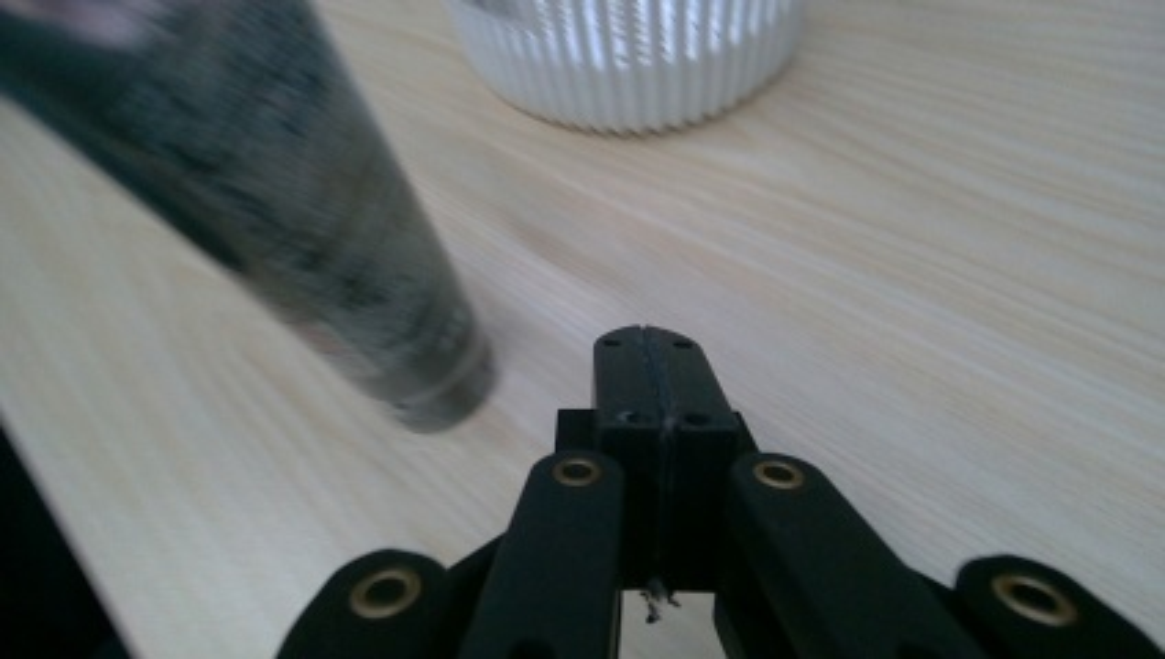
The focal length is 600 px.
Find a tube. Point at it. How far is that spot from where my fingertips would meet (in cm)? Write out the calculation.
Where the fingertips would meet: at (628, 364), depth ≈ 11.2 cm
Tube: at (259, 193), depth ≈ 9.2 cm
Ahead = object depth − fingertip depth = 9.2 − 11.2 = -2.0 cm
Right of the fingertips ≈ -5.9 cm
Down from the fingertips ≈ -2.8 cm
Total distance = √(ahead² + right² + down²) = √((-2.0)² + (-5.9)² + (-2.8)²) = 6.8 cm
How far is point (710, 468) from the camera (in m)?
0.08
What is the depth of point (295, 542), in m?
0.16
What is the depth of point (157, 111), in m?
0.08
